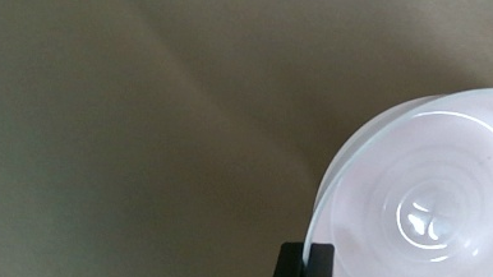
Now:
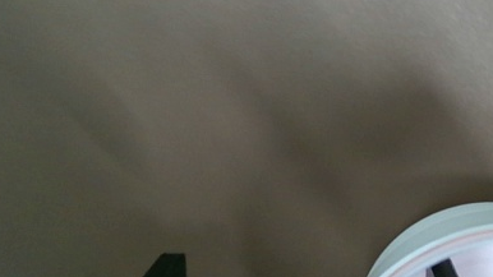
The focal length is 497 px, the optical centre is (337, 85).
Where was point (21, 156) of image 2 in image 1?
[161, 24]
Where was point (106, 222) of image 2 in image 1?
[225, 74]
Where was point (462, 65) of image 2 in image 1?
out of view
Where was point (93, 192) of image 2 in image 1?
[215, 50]
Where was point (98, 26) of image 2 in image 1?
out of view
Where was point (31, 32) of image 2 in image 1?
out of view
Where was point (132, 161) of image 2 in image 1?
[244, 25]
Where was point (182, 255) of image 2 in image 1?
on the gripper
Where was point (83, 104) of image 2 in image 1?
out of view
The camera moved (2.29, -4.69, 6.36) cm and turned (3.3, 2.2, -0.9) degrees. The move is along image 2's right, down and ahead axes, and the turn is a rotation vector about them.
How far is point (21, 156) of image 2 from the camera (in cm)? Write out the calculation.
Match in image 1: (161, 24)
Lens distortion: small
With the camera's turn undone = (161, 24) rotated by (-3.3, -2.2, 0.9) degrees = (141, 49)
Shift in x = 141 - 21 = 120 px
Pixels from centre = 141 - 337 = -196 px
Depth = (focal length × move right - pixels from centre × move ahead) / shift = (497 × 2.29 - (-196) × 6.36) / 120 = (1138.13 - (-1246.56)) / 120 = 2384.69 / 120 = 19.9 cm
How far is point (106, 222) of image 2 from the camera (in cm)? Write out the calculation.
Match in image 1: (225, 74)
Lens distortion: small
With the camera's turn undone = (225, 74) rotated by (-3.3, -2.2, 0.9) degrees = (205, 101)
Shift in y = 101 - 222 = -121 px
Pixels from centre = 101 - 85 = 16 px
Depth = (focal length × move down - pixels from centre × move ahead) / shift = (497 × (-4.69) - 16 × 6.36) / (-121) = (-2330.93 - 101.76) / (-121) = -2432.69 / (-121) = 20.1 cm
